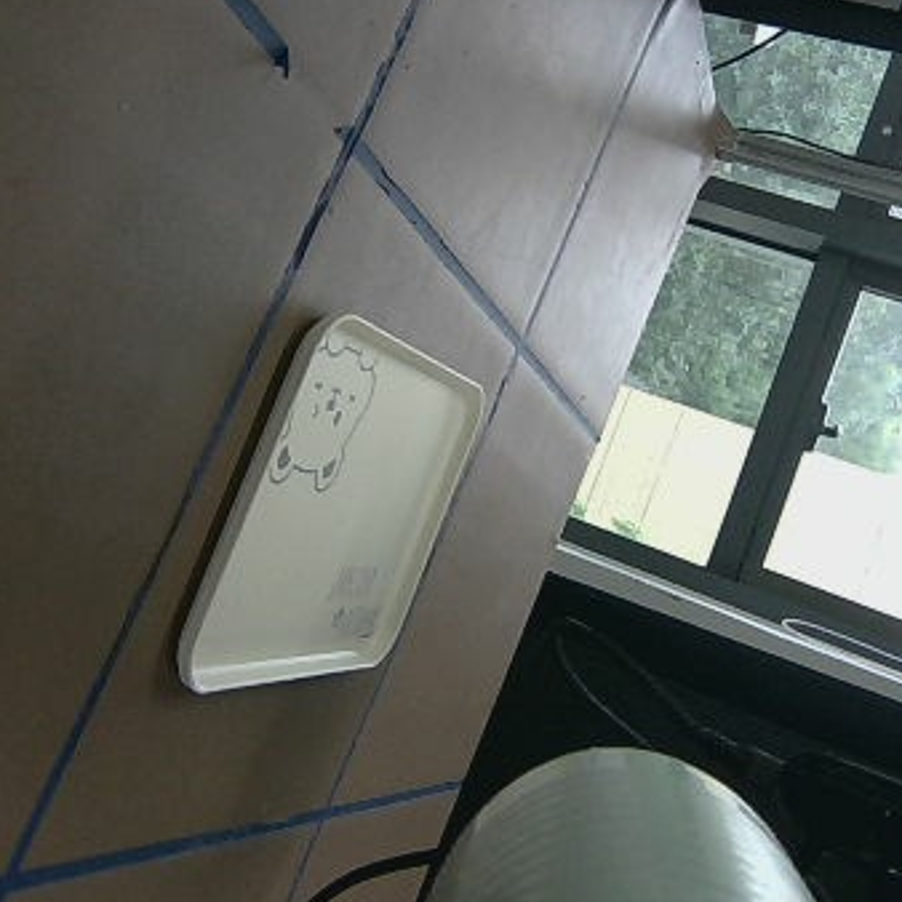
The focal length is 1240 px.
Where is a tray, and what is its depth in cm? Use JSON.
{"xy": [369, 433], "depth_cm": 79.2}
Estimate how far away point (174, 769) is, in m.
0.688
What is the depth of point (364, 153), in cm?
66.8
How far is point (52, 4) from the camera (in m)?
0.426
